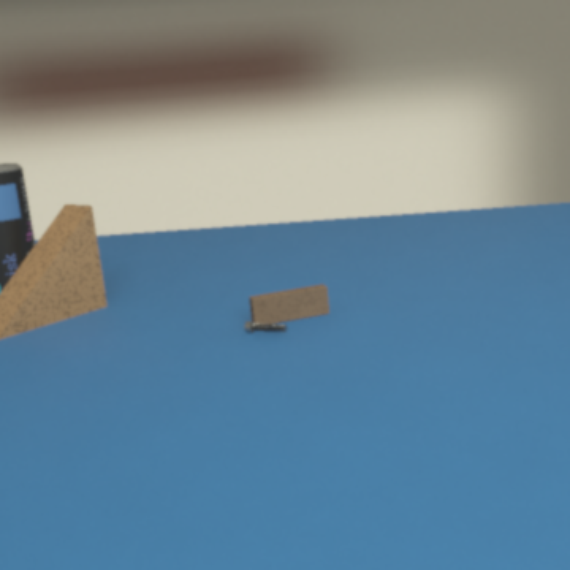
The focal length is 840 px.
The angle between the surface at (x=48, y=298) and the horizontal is 90°.
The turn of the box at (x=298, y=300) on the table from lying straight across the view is 18°.
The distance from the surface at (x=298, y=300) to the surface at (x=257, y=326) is 1.8 inches.
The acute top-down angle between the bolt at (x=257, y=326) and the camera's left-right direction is 24°.
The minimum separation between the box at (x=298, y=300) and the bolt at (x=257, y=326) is 0.3 inches.
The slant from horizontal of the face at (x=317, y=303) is 90°.
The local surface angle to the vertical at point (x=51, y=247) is 49°.
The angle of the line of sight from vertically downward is 76°.
